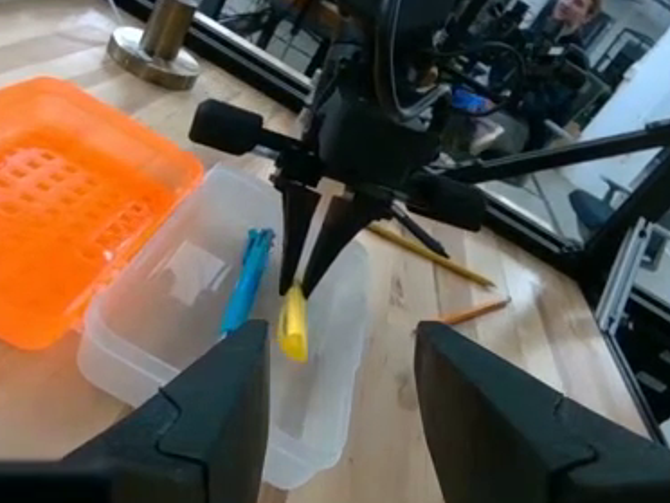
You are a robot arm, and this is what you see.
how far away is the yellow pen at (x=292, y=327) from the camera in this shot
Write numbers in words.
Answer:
thirty-three centimetres
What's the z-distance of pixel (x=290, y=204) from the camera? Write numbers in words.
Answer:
thirty-six centimetres
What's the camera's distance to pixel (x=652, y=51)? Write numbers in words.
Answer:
three hundred eighty-eight centimetres
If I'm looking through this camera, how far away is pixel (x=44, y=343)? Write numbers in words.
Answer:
twenty-six centimetres
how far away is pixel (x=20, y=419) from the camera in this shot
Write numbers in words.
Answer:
twenty-four centimetres
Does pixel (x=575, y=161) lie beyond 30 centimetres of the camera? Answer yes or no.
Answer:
yes
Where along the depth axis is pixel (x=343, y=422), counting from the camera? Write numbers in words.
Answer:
twenty-eight centimetres
